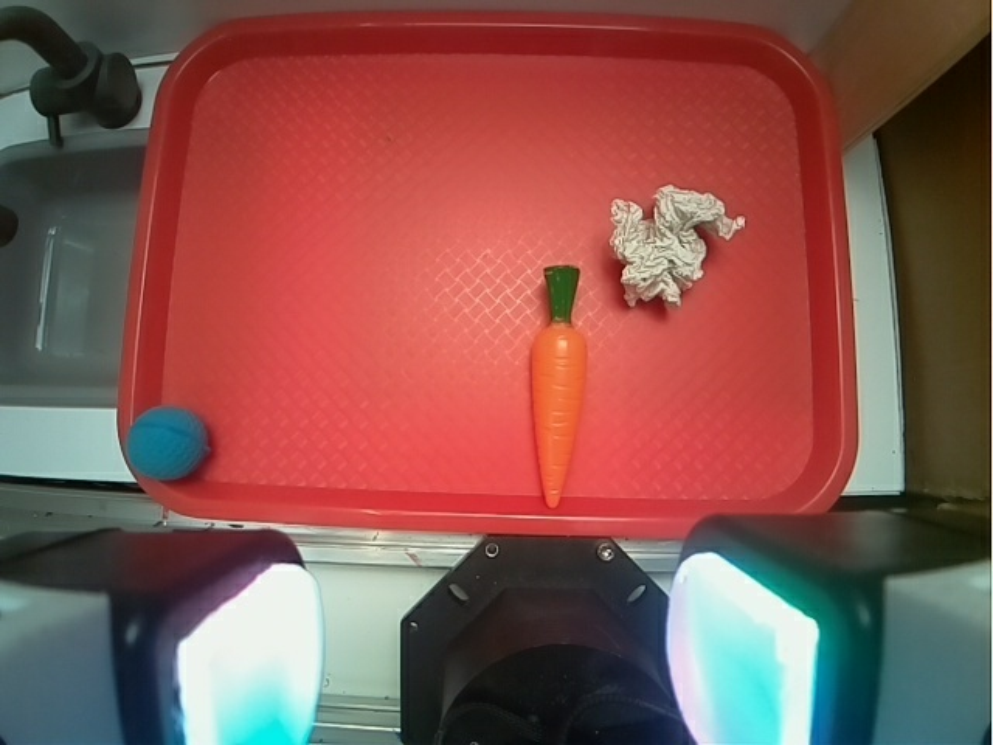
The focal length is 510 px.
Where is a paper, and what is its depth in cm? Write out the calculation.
Pixel: (666, 242)
Opposite edges: (619, 259), (743, 226)
Size in the image = sqrt((743 - 619)^2 + (259 - 226)^2) = 128 px
Actual size: about 7.2 cm
Distance = focal length * actual size / size in the image = 510 * 7.2 / 128 = 28.7 cm
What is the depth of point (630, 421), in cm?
28.9
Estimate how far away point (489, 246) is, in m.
0.30
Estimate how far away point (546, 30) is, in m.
0.30
